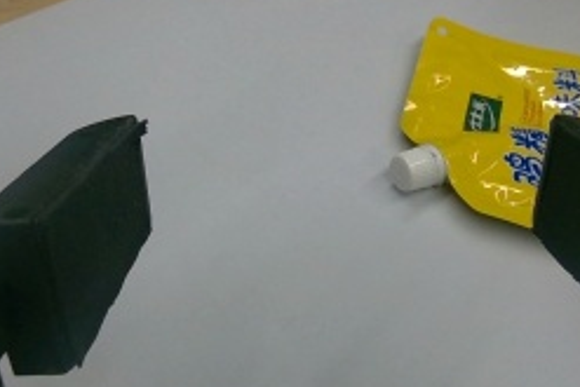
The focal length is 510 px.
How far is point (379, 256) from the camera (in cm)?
23.3
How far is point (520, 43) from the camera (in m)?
0.35
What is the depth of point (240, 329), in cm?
20.7
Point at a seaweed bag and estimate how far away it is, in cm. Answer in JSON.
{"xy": [491, 85], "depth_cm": 30.5}
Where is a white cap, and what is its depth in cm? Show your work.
Pixel: (419, 170)
Opposite edges: (388, 174), (445, 162)
Apparent span = sqrt((445 - 388)**2 + (174 - 162)**2) = 58 px
True span ~ 2.8 cm
Depth = focal length * true span / apparent span = 510 * 2.8 / 58 = 24.6 cm
